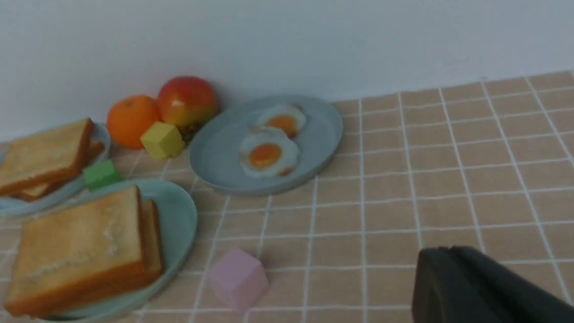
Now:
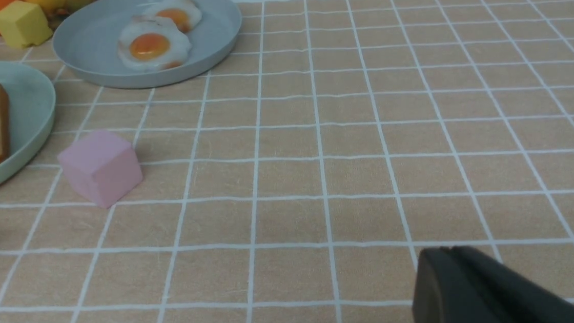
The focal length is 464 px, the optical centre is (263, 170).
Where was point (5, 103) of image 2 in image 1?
[157, 216]
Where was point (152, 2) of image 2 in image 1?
[264, 109]
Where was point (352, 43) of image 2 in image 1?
[447, 139]
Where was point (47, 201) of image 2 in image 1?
[196, 306]
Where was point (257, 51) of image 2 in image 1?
[357, 152]
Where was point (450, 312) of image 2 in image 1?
on the gripper
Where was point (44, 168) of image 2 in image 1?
[191, 275]
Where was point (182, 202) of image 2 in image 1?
[302, 310]
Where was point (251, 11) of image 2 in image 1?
[350, 109]
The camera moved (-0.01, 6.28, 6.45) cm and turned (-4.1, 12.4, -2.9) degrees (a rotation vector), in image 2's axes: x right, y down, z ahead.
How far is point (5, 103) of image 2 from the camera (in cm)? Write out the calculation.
Same point in image 1: (157, 216)
Lens distortion: small
Without the rotation = (157, 216) rotated by (4.1, -12.4, 2.9) degrees = (43, 176)
Parallax in y = 176 − 103 = 73 px
Pixels from centre = 176 − 170 = 6 px
Depth = (focal length × move down − pixels from centre × move ahead) / parallax = (464 × 6.28 − 6 × 6.45) / 73 = (2913.92 − 38.7) / 73 = 2875.22 / 73 = 39.4 cm
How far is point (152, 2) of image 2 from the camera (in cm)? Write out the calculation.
Same point in image 1: (264, 109)
Lens distortion: small
Without the rotation = (264, 109) rotated by (4.1, -12.4, 2.9) degrees = (166, 70)
Parallax in y = 70 − 2 = 68 px
Pixels from centre = 70 − 170 = -100 px
Depth = (focal length × move down − pixels from centre × move ahead) / parallax = (464 × 6.28 − (-100) × 6.45) / 68 = (2913.92 − (-645)) / 68 = 3558.92 / 68 = 52.3 cm
